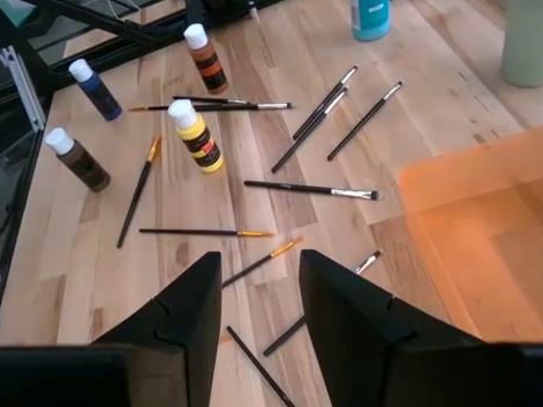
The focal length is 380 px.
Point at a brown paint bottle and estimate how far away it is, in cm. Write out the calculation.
Position in the image: (204, 55)
Opposite edges: (192, 24), (219, 93)
Size in the image = √((219 - 192)² + (93 - 24)²) = 74 px
Physical size ≈ 10.2 cm
Depth = focal length · physical size / size in the image = 380 · 10.2 / 74 = 52.4 cm
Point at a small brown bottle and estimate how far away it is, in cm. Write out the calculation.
Position in the image: (74, 155)
Opposite edges: (51, 132), (105, 187)
Size in the image = √((105 - 51)² + (187 - 132)²) = 77 px
Physical size ≈ 10.2 cm
Depth = focal length · physical size / size in the image = 380 · 10.2 / 77 = 50.3 cm
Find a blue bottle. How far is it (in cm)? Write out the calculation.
Position in the image: (370, 15)
Opposite edges: (352, 16), (389, 16)
Size in the image = 389 - 352 = 37 px
Physical size ≈ 4.8 cm
Depth = focal length · physical size / size in the image = 380 · 4.8 / 37 = 49.3 cm
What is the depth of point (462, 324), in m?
0.293
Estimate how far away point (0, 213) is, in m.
0.634
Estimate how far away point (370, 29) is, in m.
0.506
